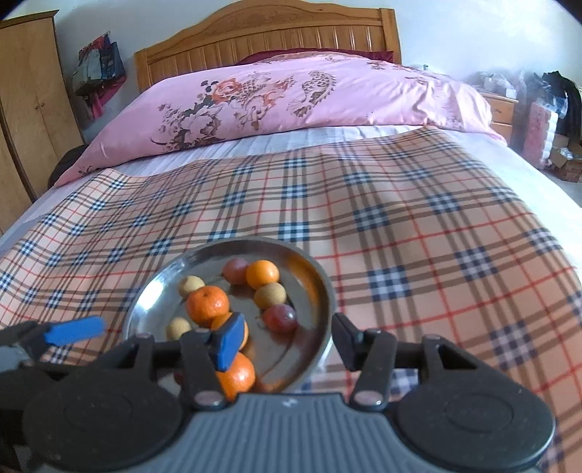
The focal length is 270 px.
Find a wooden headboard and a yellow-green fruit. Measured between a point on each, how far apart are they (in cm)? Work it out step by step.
Wooden headboard: at (243, 28), depth: about 139.7 cm
Yellow-green fruit: at (271, 294), depth: about 25.5 cm
Gap across the image: about 167.0 cm
Depth gap = 139.7 - 25.5 = 114.2 cm
Straight-line distance = sqrt(gap across the image^2 + depth gap^2) = sqrt(167.0^2 + 114.2^2) = 202.3 cm
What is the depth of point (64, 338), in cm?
15.6
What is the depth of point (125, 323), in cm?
23.9
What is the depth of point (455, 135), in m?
0.68
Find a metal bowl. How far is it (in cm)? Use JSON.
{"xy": [283, 360], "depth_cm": 22.2}
